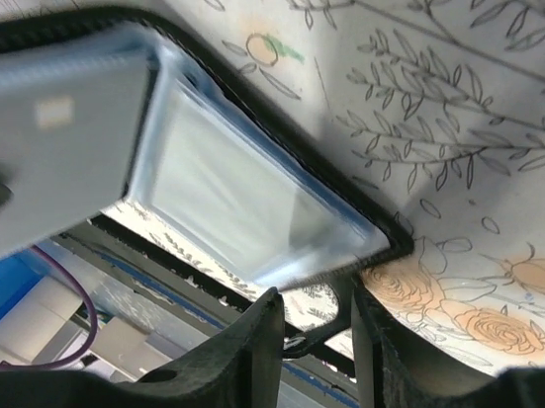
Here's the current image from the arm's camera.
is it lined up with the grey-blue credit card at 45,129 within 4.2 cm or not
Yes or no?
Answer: No
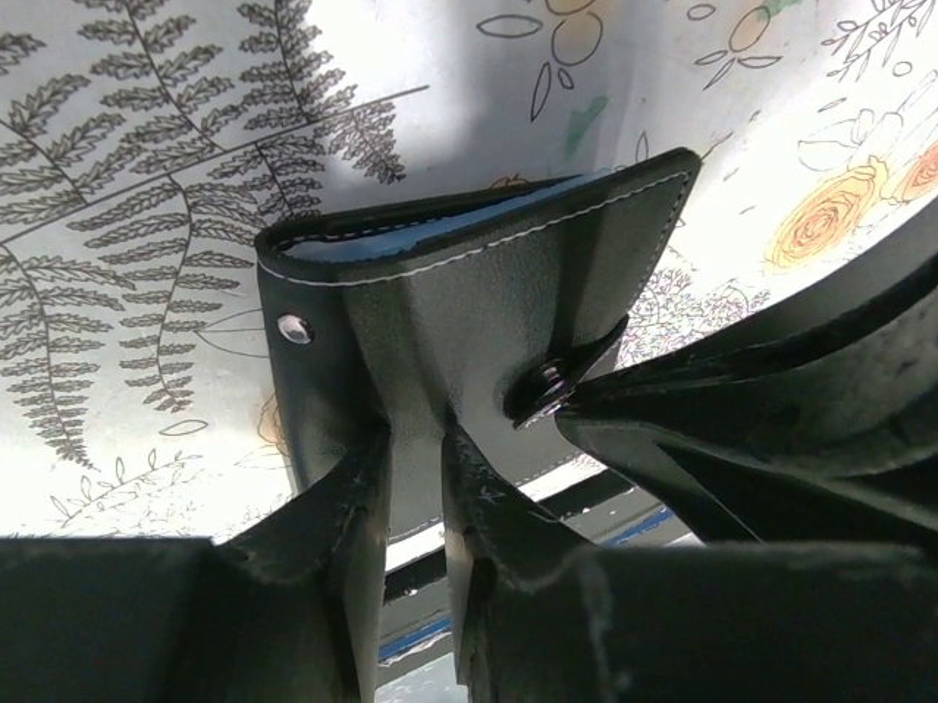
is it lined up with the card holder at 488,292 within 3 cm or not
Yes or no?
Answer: No
